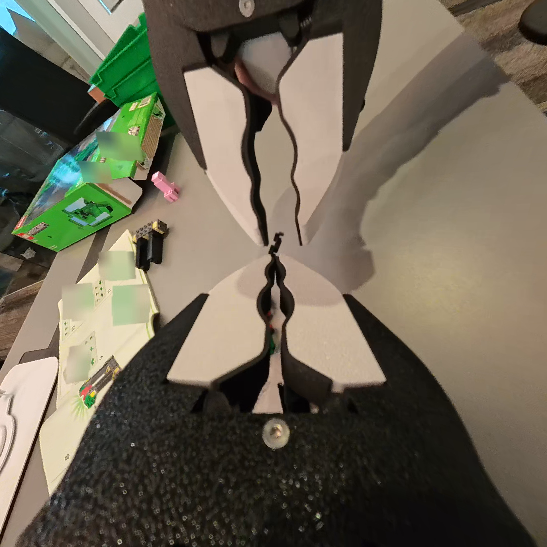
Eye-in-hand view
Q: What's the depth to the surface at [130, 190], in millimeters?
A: About 396 millimeters.
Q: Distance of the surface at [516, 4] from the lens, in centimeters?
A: Its depth is about 106.6 centimeters.
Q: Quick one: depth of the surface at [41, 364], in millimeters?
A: Roughly 339 millimeters.
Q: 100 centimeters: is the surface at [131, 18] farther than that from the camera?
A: yes
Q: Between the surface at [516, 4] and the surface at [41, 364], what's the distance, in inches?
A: My estimate is 84.6 inches.
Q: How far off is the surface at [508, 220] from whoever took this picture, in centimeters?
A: I'd estimate 14.8 centimeters.
